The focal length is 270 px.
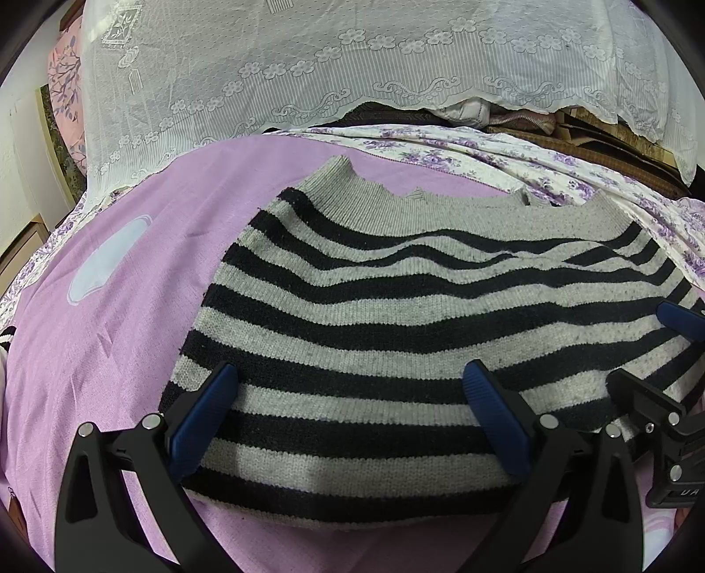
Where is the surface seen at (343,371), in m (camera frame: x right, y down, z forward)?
(-0.002, 0.035, 0.113)

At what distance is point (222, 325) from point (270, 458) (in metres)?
0.069

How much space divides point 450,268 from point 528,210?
0.434 feet

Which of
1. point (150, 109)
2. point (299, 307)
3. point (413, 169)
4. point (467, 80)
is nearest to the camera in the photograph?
point (299, 307)

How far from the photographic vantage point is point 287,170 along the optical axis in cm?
31.7

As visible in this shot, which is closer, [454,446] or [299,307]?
[454,446]

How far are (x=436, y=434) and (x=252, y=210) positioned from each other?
0.247 metres

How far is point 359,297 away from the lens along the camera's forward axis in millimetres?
147

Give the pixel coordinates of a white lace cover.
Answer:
(353, 66)

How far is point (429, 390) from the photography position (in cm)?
10.0

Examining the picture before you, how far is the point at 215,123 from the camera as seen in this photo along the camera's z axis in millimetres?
508

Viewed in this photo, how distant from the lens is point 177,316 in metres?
0.149

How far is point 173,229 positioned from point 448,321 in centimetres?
28.1

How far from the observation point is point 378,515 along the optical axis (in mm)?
67

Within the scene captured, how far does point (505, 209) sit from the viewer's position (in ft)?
0.693

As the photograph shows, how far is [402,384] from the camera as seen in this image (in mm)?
104

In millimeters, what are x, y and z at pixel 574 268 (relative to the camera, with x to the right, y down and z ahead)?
(145, -13, 129)

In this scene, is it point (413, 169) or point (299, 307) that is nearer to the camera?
point (299, 307)

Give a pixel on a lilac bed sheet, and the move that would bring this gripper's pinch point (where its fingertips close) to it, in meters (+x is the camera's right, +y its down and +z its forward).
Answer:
[124,309], offset (-0.183, -0.019, 0.034)
